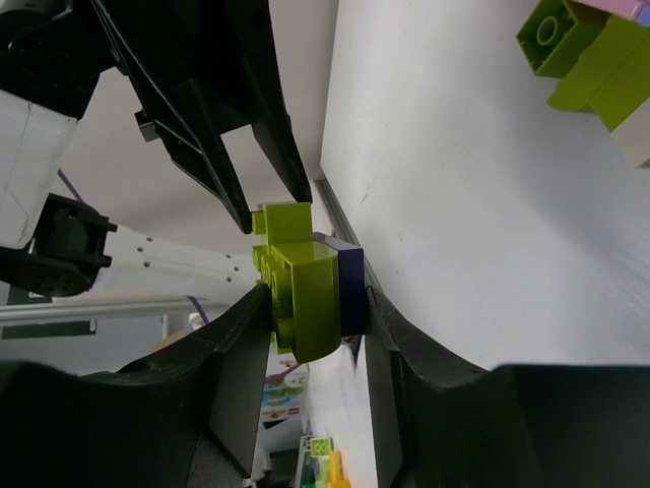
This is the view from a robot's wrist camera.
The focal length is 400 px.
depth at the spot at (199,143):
16.6 cm
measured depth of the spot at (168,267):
47.1 cm
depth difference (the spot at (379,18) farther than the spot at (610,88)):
32.0 cm
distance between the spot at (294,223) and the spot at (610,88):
13.9 cm
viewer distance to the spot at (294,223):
16.4 cm
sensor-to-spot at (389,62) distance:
45.0 cm
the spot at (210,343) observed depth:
8.8 cm
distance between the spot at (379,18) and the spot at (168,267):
39.2 cm
